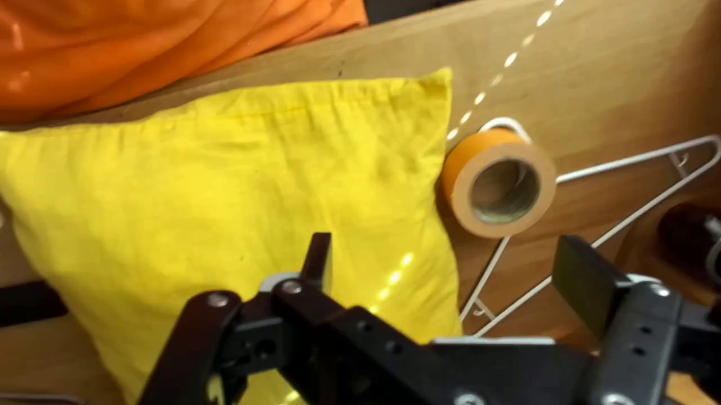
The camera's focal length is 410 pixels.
**Question:** Give me the direct distance from the tape roll at (x=461, y=160) to the yellow pillow at (x=253, y=185). I need it in mm. Just the number.
**Answer:** 222

**Question:** Along the viewing direction, how far away is the yellow pillow at (x=253, y=185) (mm)? Just the number.
**Answer:** 411

**Question:** Could you estimate how much farther the spot at pixel (x=591, y=128) is from the camera than the spot at pixel (x=666, y=296) (mm)? Just the number.
**Answer:** 383

**Question:** I'd like the distance from the camera to the spot at pixel (x=104, y=91). I need it in mm. Just the number.
**Answer:** 397

**Question:** Camera distance of the tape roll at (x=461, y=160) (mm)? Just the number.
**Answer:** 449

**Question:** Where along the depth axis is the spot at pixel (x=70, y=299), counting from the camera (mm)? Just the number.
**Answer:** 404

**Question:** If I drew a straight line from the spot at pixel (x=658, y=65) to the spot at pixel (x=70, y=299), how long would it be (mm)? Just the number.
**Answer:** 677

